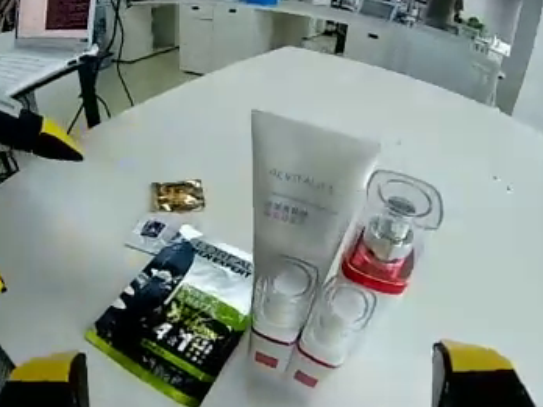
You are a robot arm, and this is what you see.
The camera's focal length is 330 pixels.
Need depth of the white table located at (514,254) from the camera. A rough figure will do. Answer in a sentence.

Along the camera's viewing axis, the white table located at (514,254) is 354 mm out.

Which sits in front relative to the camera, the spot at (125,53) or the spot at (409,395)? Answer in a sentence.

Comparing how far the spot at (125,53) and the spot at (409,395) are from the camera, the nearer is the spot at (409,395).

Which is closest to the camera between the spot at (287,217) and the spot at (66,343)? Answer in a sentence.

Depth-wise, of the spot at (287,217) and the spot at (66,343), the nearer is the spot at (287,217).

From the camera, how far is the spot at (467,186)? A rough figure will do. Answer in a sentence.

The distance between the lens and the spot at (467,186) is 471 mm.

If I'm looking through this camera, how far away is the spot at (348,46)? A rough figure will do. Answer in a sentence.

From the look of it, the spot at (348,46) is 2089 mm from the camera.

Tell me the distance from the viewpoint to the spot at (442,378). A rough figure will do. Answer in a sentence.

From where the picture was taken, the spot at (442,378) is about 82 mm away.

